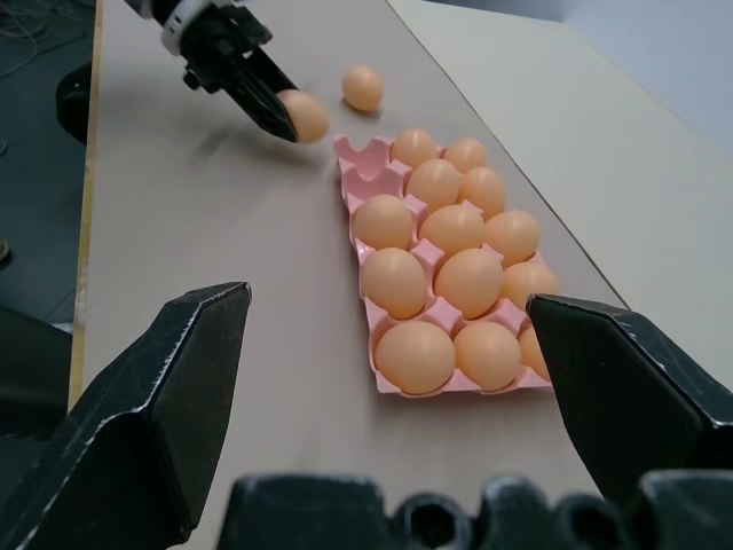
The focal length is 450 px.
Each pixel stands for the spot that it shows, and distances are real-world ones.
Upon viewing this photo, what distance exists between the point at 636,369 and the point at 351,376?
209 mm

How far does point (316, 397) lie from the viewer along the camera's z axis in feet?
0.821

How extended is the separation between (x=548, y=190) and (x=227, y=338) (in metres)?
0.440

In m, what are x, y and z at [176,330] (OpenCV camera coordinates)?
(-0.028, 0.009, 0.069)

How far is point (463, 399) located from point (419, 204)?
139 mm

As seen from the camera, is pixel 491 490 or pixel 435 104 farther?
pixel 435 104

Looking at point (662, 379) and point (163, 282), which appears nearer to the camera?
point (662, 379)

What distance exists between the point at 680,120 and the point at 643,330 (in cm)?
81.8

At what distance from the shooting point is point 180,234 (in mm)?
301

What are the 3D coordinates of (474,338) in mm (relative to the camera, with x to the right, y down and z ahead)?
(63, 37, 256)

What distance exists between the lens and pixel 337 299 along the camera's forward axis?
30.2cm

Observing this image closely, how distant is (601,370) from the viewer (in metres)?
0.075

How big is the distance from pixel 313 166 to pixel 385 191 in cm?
7.2

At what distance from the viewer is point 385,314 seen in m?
0.263

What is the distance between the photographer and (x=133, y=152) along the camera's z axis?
13.38 inches

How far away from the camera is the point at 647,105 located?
713 mm

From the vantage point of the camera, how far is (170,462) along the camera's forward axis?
0.061m

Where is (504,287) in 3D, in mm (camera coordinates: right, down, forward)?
(93, 9, 297)

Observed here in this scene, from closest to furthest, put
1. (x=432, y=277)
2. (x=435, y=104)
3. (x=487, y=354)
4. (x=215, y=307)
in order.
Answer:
(x=215, y=307), (x=487, y=354), (x=432, y=277), (x=435, y=104)

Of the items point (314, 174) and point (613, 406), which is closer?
point (613, 406)

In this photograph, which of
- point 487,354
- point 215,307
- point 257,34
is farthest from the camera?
point 257,34

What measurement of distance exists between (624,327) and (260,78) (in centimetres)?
35.8

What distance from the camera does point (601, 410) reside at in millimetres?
76
